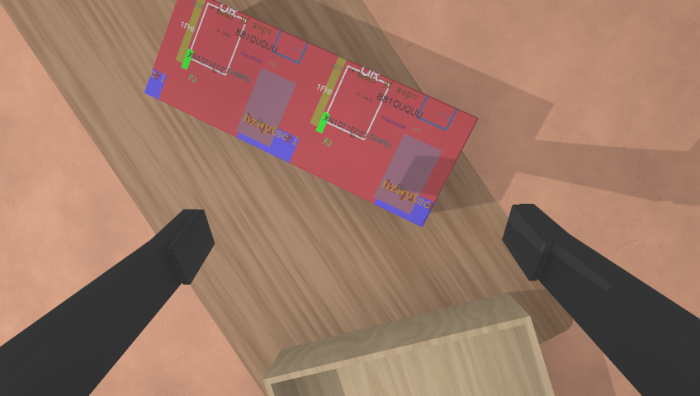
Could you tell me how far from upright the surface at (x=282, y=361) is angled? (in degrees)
0°
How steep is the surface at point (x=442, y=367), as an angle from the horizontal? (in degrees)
0°
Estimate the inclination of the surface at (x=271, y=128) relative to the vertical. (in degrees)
90°
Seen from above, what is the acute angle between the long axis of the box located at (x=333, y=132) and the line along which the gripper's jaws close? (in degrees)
26°
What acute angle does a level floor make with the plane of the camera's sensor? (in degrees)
9°
